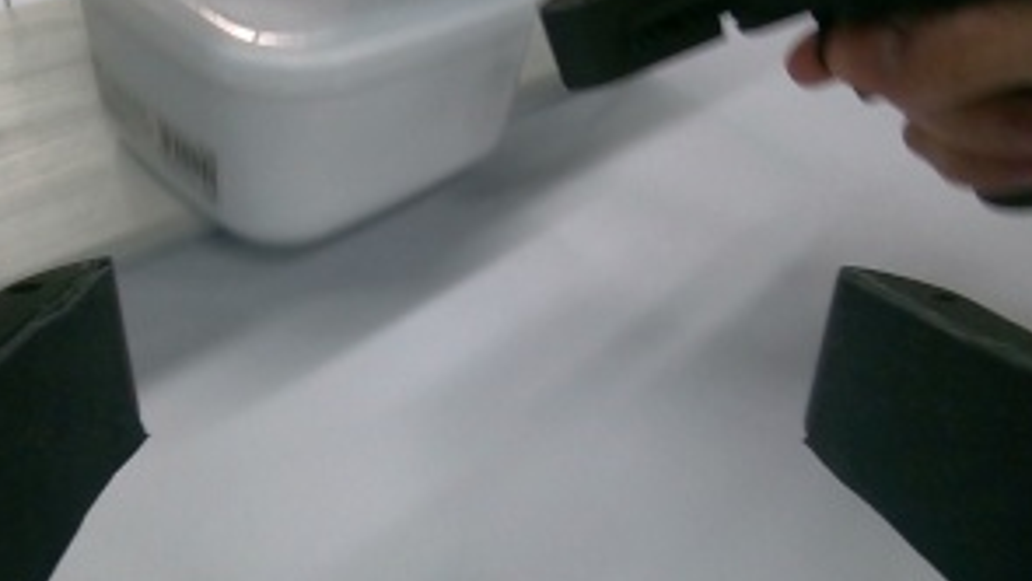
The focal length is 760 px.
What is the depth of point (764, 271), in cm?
27.3
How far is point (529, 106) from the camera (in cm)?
32.6
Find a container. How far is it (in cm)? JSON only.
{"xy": [292, 54], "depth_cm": 18.3}
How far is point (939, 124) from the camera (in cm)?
19.9
